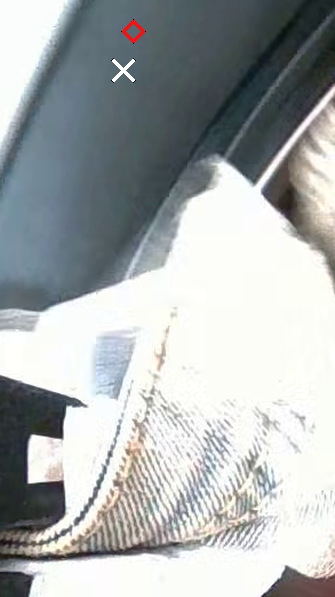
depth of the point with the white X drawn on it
289 mm.

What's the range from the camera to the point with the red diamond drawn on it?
283 mm.

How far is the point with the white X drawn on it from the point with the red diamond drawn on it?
13 mm.

